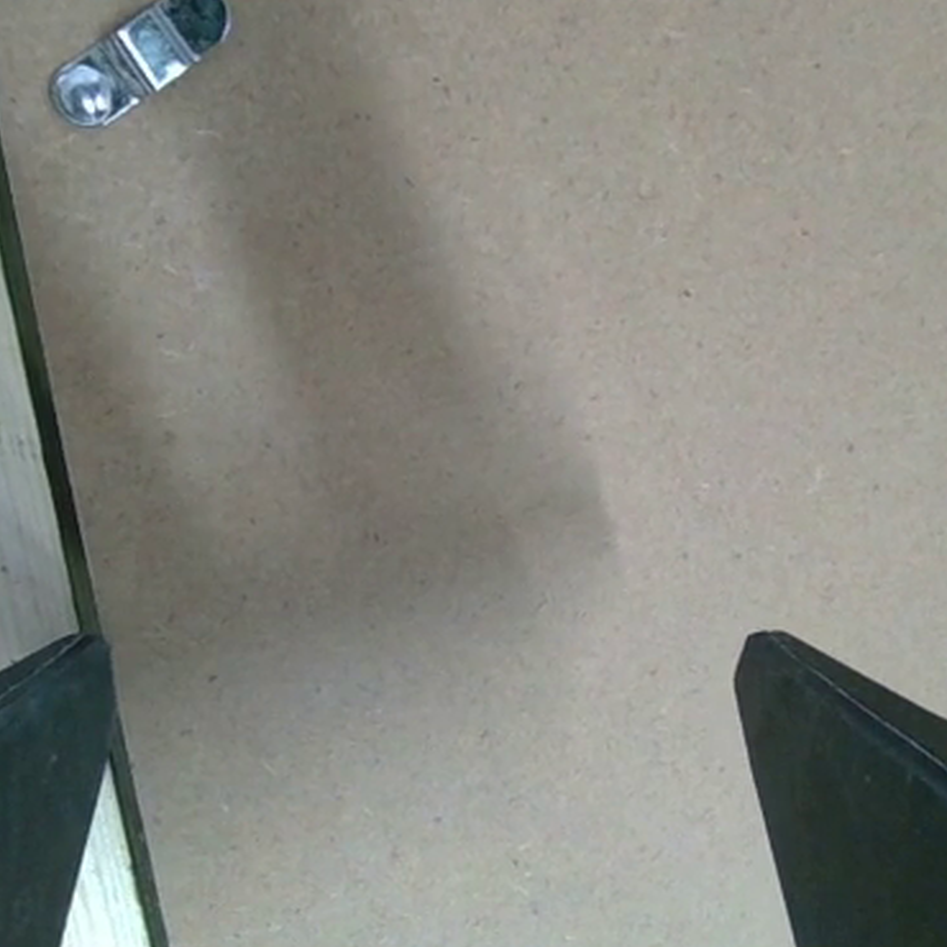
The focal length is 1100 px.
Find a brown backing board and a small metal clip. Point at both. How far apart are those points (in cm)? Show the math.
Brown backing board: pixel (740, 257), depth: about 18.0 cm
Small metal clip: pixel (159, 44), depth: about 13.9 cm
Difference across the image: about 8.6 cm
Depth difference = 18.0 - 13.9 = 4.1 cm
Straight-line distance = sqrt(difference across the image^2 + depth difference^2) = sqrt(8.6^2 + 4.1^2) = 9.5 cm
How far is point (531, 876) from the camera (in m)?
0.201
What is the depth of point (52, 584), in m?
0.146
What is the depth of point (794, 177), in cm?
18.0
